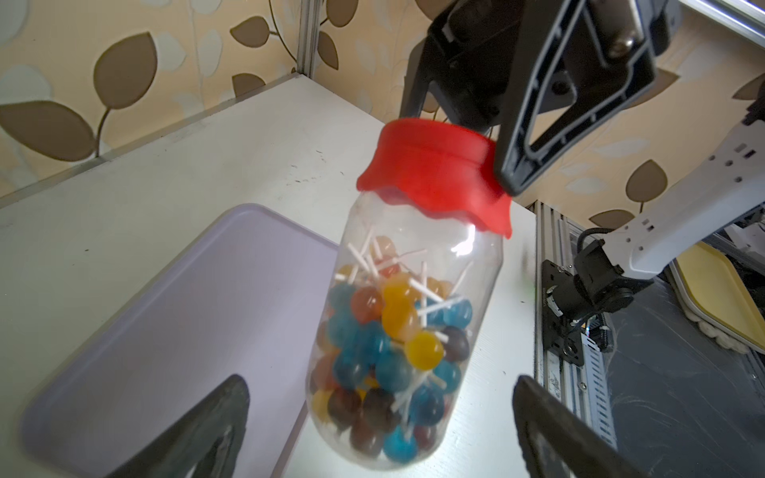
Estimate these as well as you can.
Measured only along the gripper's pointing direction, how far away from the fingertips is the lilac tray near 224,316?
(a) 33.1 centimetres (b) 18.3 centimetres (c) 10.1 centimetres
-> b
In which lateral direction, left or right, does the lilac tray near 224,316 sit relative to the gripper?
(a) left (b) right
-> a
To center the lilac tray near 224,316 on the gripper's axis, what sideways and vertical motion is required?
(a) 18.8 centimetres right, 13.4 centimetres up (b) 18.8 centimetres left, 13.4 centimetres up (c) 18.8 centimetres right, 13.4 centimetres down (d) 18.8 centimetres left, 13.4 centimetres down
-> d
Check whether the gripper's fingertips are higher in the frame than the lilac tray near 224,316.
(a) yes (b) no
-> b
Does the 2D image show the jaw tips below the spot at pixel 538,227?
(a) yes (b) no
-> a
